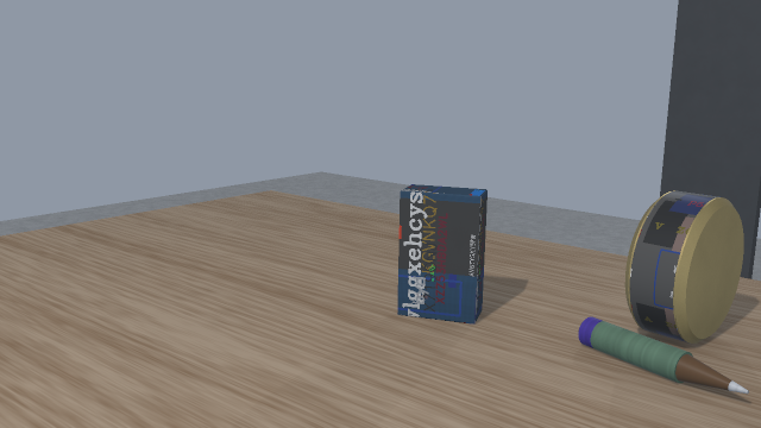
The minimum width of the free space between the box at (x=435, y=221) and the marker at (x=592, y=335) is 6.3 cm.
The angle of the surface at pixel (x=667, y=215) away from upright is 52 degrees.
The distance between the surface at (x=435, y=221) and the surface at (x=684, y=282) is 14.2 cm.
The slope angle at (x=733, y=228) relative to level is 90 degrees.
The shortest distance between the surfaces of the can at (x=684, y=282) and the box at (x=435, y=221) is 8.4 cm.
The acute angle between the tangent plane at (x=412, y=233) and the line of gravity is 0 degrees.
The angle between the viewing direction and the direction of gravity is 78 degrees.
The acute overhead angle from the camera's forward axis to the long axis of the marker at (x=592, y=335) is 35 degrees.
